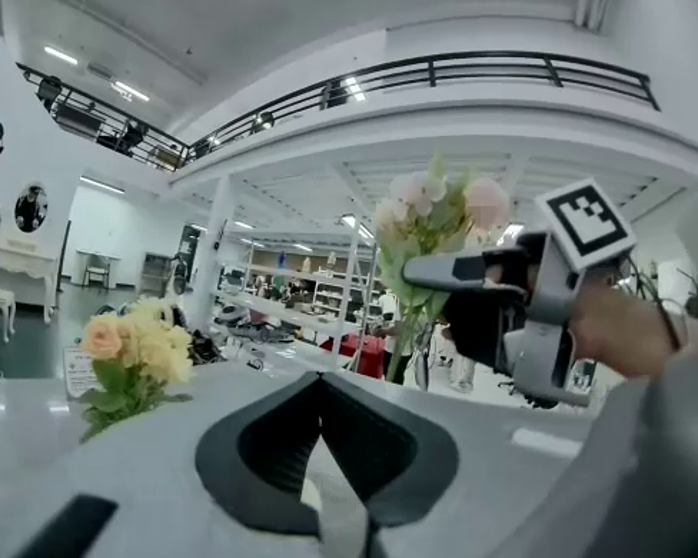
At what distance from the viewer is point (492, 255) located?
6.16 inches

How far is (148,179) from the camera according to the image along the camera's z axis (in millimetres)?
3055

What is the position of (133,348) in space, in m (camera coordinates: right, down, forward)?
(-0.218, 0.077, 0.155)

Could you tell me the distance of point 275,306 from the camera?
2.42 metres

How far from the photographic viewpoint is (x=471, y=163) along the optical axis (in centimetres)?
211.5

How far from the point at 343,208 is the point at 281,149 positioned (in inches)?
79.86

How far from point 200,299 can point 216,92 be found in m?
5.29

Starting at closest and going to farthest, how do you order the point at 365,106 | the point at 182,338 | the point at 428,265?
1. the point at 428,265
2. the point at 182,338
3. the point at 365,106

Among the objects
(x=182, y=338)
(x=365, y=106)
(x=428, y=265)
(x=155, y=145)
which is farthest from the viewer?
(x=155, y=145)

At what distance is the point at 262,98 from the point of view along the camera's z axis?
12.234 ft

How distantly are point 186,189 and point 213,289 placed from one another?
237.4 cm

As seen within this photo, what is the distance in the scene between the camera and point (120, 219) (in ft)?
10.38

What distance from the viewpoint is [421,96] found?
144.5 centimetres

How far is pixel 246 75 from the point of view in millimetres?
3171

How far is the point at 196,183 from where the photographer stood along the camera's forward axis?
2.99 meters

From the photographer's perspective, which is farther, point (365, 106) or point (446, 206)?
point (365, 106)

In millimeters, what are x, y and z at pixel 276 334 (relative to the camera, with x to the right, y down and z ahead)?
(-800, 631, 2310)

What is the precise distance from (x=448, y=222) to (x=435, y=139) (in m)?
1.80

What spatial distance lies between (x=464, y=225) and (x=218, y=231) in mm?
3050

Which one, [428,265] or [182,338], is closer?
[428,265]

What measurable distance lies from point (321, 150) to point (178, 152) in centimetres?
443.0

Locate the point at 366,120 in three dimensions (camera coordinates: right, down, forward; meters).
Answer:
(0.204, -1.461, 1.731)
